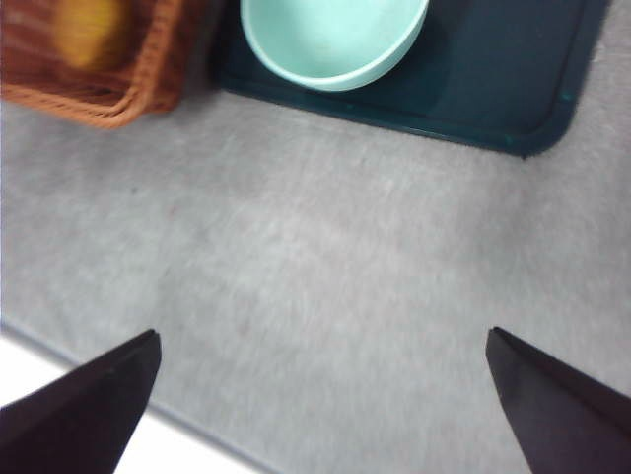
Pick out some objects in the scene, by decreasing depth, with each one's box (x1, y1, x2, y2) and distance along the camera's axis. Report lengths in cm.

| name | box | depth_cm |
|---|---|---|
| brown wicker basket | [2, 0, 206, 128] | 39.1 |
| yellow fruit | [52, 0, 133, 72] | 33.8 |
| mint green bowl | [241, 0, 429, 92] | 31.7 |
| dark teal tray | [213, 0, 608, 156] | 28.4 |

